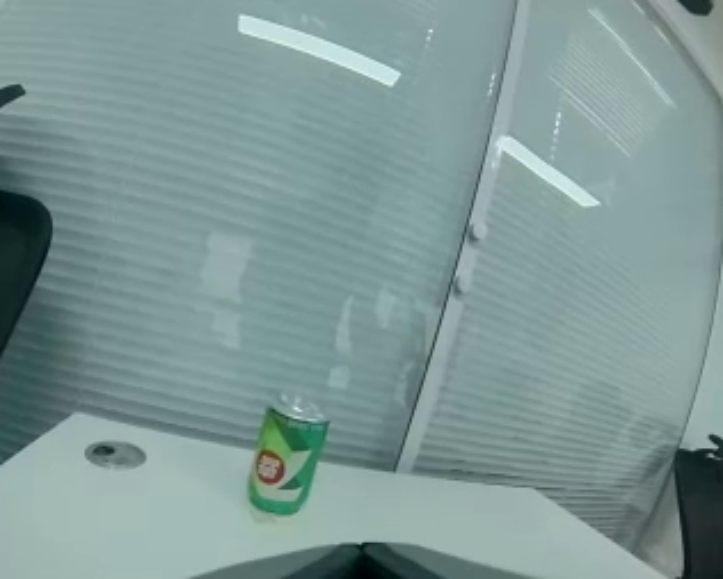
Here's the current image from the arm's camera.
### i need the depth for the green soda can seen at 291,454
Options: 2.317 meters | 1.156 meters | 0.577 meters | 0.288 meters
0.288 meters

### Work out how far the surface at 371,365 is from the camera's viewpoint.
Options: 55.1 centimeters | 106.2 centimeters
55.1 centimeters

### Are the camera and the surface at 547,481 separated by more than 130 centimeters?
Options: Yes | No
No

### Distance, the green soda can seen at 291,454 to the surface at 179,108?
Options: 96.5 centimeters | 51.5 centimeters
51.5 centimeters

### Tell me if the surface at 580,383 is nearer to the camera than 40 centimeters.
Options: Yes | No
No

